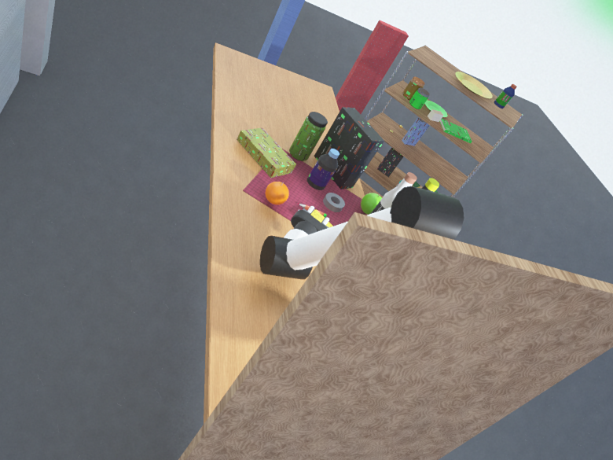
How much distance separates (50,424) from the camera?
5.005 ft

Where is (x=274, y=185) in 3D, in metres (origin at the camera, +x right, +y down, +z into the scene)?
(-0.086, -0.122, 1.346)

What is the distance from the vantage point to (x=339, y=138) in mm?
1554

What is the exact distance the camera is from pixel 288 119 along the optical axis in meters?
1.747

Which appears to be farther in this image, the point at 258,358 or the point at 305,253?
the point at 305,253

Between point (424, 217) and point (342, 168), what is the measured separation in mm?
727

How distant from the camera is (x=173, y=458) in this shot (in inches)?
63.59

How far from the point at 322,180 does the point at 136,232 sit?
106.9 cm

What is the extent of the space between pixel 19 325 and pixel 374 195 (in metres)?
1.273

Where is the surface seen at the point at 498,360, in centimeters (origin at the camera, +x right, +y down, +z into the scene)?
(30.1, 20.4, 77.9)

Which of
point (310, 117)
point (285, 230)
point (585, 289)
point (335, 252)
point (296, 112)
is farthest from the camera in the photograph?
point (296, 112)

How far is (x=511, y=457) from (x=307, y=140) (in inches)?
69.31

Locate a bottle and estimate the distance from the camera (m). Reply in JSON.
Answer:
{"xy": [323, 170], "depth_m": 1.476}

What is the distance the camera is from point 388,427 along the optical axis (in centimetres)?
91.8

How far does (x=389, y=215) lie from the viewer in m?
0.936

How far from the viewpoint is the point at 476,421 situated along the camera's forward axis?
94.6 centimetres

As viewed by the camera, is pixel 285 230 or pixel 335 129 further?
pixel 335 129

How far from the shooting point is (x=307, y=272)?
114.6 cm

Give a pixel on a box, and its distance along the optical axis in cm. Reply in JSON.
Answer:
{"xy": [350, 146], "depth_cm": 152.5}
